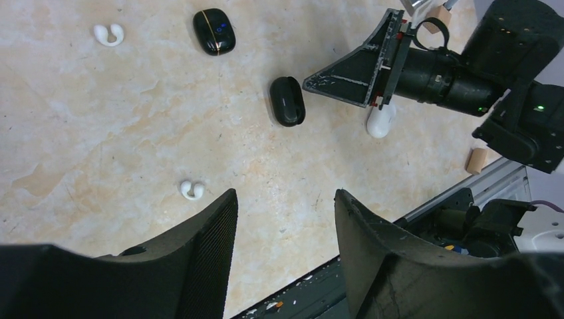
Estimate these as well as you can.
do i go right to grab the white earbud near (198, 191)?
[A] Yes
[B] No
[B]

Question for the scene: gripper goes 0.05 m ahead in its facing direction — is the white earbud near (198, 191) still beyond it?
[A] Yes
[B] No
[A]

